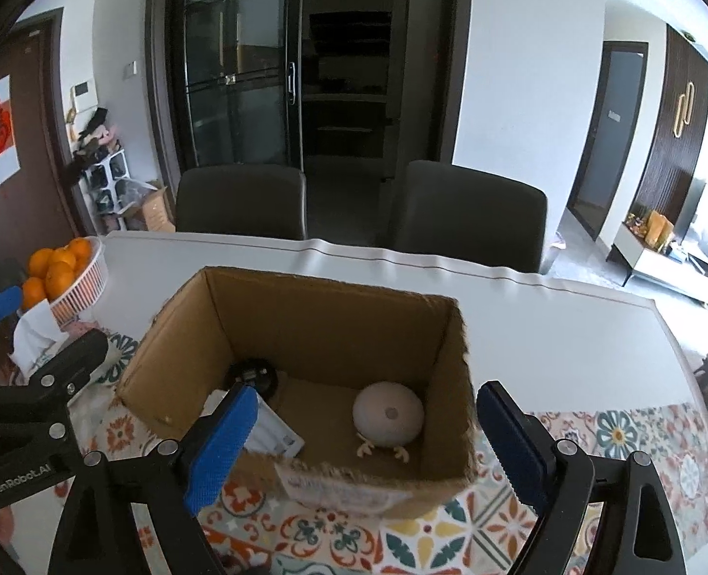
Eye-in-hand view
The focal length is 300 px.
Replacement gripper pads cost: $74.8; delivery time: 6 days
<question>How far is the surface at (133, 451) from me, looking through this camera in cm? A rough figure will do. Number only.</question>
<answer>24</answer>
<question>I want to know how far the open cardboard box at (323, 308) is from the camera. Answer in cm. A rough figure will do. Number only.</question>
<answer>25</answer>
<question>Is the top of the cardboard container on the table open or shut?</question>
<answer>It is open</answer>
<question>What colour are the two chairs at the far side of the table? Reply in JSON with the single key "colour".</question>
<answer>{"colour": "black"}</answer>
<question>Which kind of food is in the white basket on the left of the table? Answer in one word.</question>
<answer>Oranges</answer>
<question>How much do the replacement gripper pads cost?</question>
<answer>$74.8</answer>
